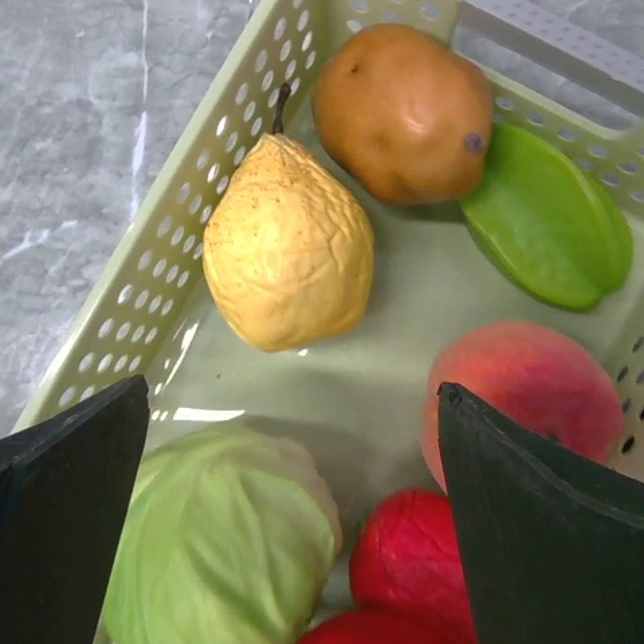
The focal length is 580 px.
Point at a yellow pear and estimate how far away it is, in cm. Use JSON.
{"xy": [287, 248], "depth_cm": 21.3}
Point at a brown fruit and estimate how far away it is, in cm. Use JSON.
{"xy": [403, 113], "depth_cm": 21.3}
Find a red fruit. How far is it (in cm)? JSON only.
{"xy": [408, 557], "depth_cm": 21.8}
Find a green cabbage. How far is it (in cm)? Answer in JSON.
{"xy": [222, 535], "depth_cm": 19.4}
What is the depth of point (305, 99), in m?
0.287
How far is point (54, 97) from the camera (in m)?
0.301
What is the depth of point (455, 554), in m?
0.217
